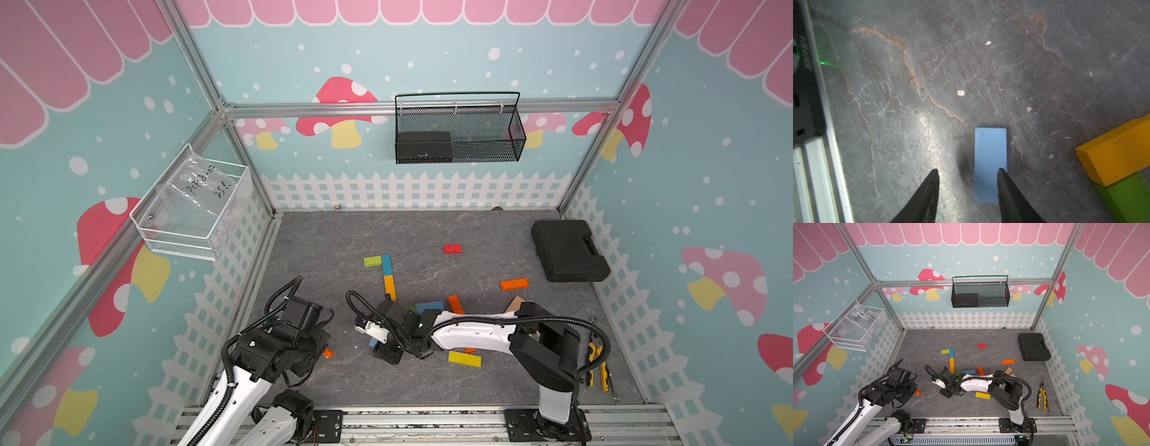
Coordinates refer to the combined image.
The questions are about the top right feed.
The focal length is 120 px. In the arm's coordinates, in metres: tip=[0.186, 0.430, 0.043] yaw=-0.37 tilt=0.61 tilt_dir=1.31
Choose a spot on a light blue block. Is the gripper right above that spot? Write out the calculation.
Light blue block: at (989, 154)
Where the gripper would land: (971, 166)
Offset right in the picture ≈ 0.017 m
Offset up in the picture ≈ 0.014 m
Picture right, in the arm's axes = (cos(yaw), sin(yaw)) = (cos(-0.37), sin(-0.37)) = (0.932, -0.362)
Picture up, in the arm's axes = (-sin(yaw), cos(yaw)) = (0.362, 0.932)
Move = offset right × picture right + offset up × picture up = 0.017 × (0.932, -0.362) + 0.014 × (0.362, 0.932) = (0.021, 0.007) m
Goal = tip + move = (0.186, 0.430) + (0.021, 0.007) = (0.207, 0.437) m
Length of the move = √(0.021² + 0.007²) = 0.022 m
Lined up (within 0.02 m)? 0.022 ≥ 0.02, so no
